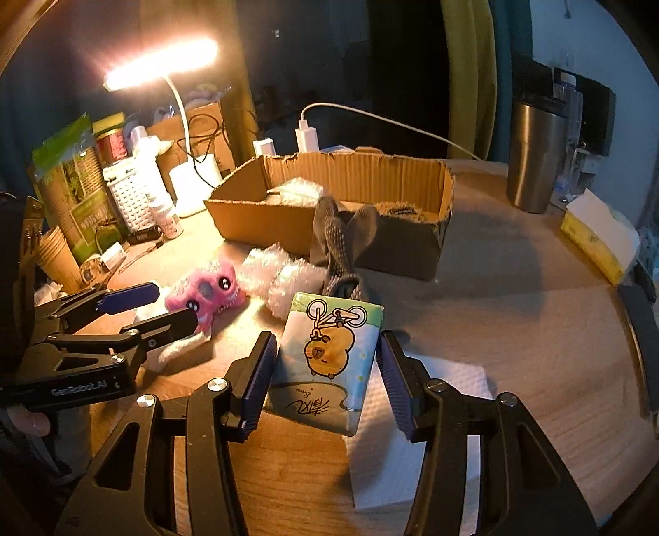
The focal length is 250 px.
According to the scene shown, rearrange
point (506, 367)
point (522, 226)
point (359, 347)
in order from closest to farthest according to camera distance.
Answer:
point (359, 347), point (506, 367), point (522, 226)

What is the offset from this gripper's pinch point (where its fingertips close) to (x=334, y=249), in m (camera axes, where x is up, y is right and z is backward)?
(0.050, 0.005, -0.046)

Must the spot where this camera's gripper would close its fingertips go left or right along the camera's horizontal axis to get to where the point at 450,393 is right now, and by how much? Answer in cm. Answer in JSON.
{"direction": "right", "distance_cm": 4.0}

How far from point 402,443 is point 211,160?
475 mm

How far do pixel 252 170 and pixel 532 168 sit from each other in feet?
1.268

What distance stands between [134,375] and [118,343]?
21 mm

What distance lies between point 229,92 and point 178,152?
0.578ft

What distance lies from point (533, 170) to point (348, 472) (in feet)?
1.233

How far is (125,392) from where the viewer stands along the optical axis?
82mm

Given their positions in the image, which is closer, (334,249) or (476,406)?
(476,406)

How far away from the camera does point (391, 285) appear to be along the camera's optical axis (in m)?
0.219

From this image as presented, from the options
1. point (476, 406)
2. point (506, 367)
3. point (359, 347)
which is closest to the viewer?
point (476, 406)

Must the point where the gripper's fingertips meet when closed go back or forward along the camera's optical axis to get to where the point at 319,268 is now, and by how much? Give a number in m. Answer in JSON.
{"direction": "forward", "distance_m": 0.061}

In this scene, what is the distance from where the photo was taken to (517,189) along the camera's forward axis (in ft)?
0.877

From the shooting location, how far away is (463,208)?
292 millimetres

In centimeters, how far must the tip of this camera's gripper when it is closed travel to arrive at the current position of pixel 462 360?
10.4

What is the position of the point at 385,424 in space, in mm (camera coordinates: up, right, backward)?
(-94, 36, -131)

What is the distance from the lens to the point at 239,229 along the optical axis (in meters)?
0.274

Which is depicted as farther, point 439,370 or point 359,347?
point 439,370

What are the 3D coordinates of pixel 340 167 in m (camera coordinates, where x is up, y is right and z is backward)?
(0.128, 0.019, -0.300)

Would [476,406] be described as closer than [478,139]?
Yes

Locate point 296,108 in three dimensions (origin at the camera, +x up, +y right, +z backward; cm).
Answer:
(51.5, -9.3, -69.2)

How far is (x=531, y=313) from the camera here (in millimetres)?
166

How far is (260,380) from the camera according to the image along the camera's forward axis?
0.292ft

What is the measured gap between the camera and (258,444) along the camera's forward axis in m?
0.133

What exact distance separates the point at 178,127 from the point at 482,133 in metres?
0.931

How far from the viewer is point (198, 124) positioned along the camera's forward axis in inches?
14.45
